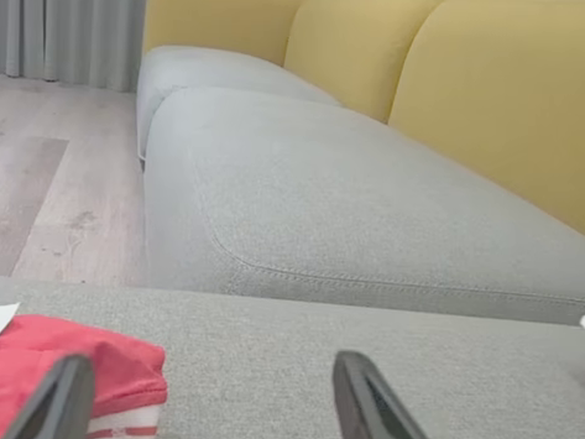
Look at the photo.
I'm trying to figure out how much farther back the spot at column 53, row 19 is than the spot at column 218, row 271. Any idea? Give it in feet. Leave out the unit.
9.0
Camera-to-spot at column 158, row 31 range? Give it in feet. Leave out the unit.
9.0
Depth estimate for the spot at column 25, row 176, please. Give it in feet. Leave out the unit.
5.7
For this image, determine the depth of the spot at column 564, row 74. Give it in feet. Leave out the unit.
3.5
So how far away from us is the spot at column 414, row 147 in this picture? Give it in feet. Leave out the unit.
4.0
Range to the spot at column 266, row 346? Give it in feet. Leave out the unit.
1.1
